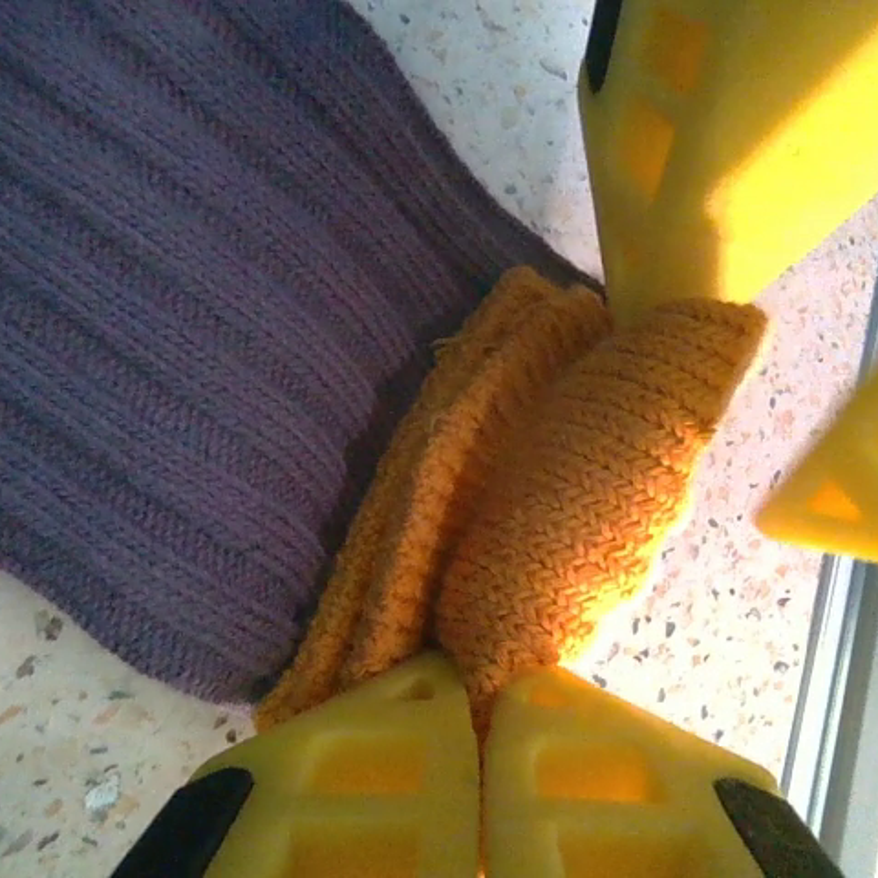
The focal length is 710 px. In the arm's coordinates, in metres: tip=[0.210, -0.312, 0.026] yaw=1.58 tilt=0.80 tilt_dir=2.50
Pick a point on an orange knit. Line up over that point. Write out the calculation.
Orange knit: pixel (525, 498)
Where the gripper would land: (420, 677)
Error right in the image ≈ -0.001 m
Error up in the image ≈ 0.025 m
Image right, in the arm's axes = (cos(yaw), sin(yaw)) = (cos(1.58), sin(1.58)) = (-0.009, 1.000)
Image up, in the arm's axes = (-sin(yaw), cos(yaw)) = (-1.000, -0.009)
Move = error right * image right + error up * image up = -0.001 * (-0.009, 1.000) + 0.025 * (-1.000, -0.009) = (-0.025, -0.001) m
Target = tip + move = (0.210, -0.312) + (-0.025, -0.001) = (0.185, -0.313) m
Distance to move = sqrt((-0.025)^2 + (-0.001)^2) = 0.025 m
Lined up to begin with (within 0.02 m)? 0.025 >= 0.02, so no
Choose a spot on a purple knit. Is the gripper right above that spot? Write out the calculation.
Purple knit: pixel (187, 233)
Where the gripper would land: (420, 677)
Error right in the image ≈ -0.037 m
Error up in the image ≈ 0.059 m
Image right, in the arm's axes = (cos(yaw), sin(yaw)) = (cos(1.58), sin(1.58)) = (-0.009, 1.000)
Image up, in the arm's axes = (-sin(yaw), cos(yaw)) = (-1.000, -0.009)
Move = error right * image right + error up * image up = -0.037 * (-0.009, 1.000) + 0.059 * (-1.000, -0.009) = (-0.059, -0.038) m
Target = tip + move = (0.210, -0.312) + (-0.059, -0.038) = (0.151, -0.350) m
Distance to move = sqrt((-0.059)^2 + (-0.038)^2) = 0.070 m
Lined up (within 0.02 m)? 0.070 >= 0.02, so no
